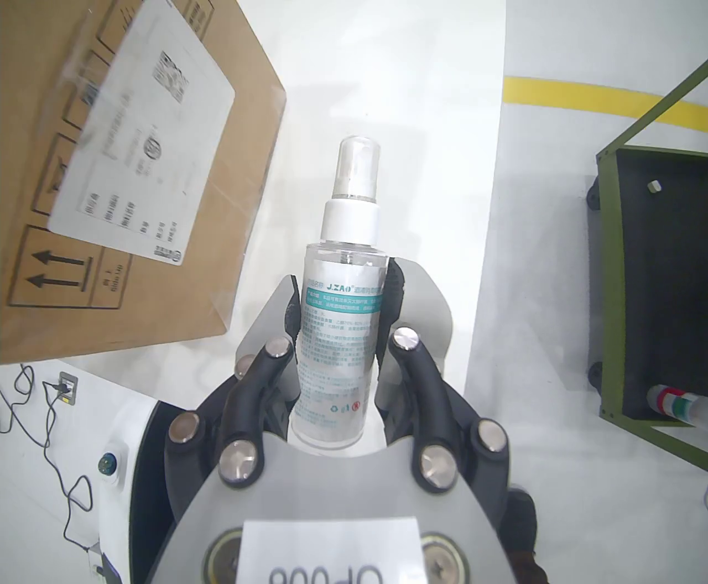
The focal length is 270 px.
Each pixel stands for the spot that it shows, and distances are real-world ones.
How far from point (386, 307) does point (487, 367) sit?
0.76 metres

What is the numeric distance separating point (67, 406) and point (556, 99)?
206.9 centimetres

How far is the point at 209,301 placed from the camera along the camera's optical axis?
20.5cm

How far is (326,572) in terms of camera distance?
42 mm

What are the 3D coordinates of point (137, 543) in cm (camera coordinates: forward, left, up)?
(53.0, 46.5, -58.1)

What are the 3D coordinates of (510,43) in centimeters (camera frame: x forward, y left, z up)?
(81.3, -55.6, 80.9)

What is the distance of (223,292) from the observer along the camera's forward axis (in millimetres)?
219

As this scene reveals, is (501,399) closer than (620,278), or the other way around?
(620,278)

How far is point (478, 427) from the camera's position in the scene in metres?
0.07

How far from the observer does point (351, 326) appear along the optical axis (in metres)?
0.11

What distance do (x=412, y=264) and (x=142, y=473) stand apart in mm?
776

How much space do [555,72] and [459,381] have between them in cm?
112.5

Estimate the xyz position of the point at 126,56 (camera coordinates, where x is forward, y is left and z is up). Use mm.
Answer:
(108, 99, 104)

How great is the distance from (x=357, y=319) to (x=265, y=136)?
0.656 feet

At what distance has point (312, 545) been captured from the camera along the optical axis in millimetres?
45

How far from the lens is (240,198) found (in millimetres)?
214

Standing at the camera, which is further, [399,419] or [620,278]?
[620,278]

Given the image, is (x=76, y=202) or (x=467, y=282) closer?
(x=76, y=202)

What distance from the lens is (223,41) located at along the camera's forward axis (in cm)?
15.7

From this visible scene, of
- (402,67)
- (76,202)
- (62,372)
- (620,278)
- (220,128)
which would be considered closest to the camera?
(76,202)

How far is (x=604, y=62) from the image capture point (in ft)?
2.45

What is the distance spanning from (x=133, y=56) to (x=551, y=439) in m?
1.00

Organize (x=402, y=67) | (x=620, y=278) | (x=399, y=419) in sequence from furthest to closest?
(x=620, y=278)
(x=402, y=67)
(x=399, y=419)
